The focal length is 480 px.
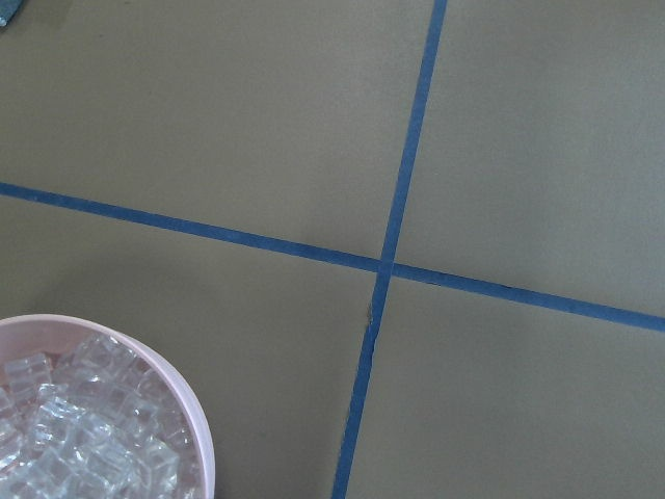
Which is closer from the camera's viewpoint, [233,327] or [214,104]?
[233,327]

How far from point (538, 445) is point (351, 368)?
14.2 cm

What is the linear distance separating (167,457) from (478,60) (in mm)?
364

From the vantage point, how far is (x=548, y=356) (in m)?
0.347

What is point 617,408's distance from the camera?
33.8 cm

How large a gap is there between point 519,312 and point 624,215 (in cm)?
10.8

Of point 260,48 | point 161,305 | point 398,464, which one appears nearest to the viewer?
point 398,464

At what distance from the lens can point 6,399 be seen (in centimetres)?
32.2

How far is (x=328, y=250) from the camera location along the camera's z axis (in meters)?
0.369

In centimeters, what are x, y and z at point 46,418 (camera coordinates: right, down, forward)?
(-18.3, 10.8, 30.5)

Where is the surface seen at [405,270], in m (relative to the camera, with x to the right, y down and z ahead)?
(0.054, 0.017, 0.363)

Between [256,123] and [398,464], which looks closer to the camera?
[398,464]

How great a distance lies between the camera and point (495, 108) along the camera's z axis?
376 mm

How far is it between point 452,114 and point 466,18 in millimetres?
83

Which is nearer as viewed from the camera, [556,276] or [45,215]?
[556,276]

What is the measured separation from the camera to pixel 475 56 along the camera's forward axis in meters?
0.383

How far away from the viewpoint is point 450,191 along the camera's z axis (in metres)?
0.369

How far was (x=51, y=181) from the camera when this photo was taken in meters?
0.394

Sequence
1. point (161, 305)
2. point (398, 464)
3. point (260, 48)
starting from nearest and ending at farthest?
point (398, 464) < point (161, 305) < point (260, 48)

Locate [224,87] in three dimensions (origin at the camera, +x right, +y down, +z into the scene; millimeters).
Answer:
(-89, -132, 395)

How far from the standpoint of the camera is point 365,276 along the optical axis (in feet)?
1.195

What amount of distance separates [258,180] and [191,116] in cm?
7.9

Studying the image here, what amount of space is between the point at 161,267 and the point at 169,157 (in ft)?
0.294
